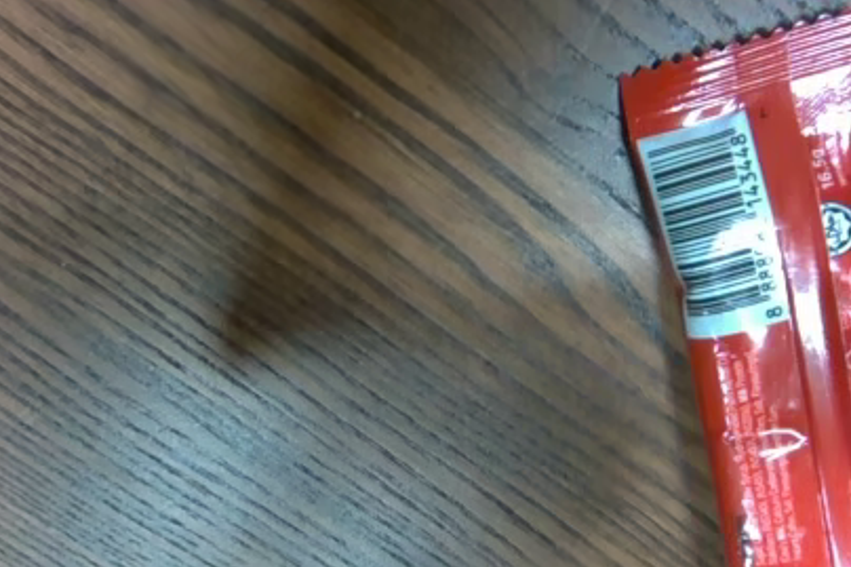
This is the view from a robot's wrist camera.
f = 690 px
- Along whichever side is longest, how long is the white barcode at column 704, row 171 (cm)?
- 3.3cm
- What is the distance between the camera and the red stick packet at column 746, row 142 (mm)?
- 101mm
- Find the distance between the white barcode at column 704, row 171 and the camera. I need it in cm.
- 10.3cm
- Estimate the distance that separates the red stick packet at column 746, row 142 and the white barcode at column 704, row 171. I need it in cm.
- 0.7cm
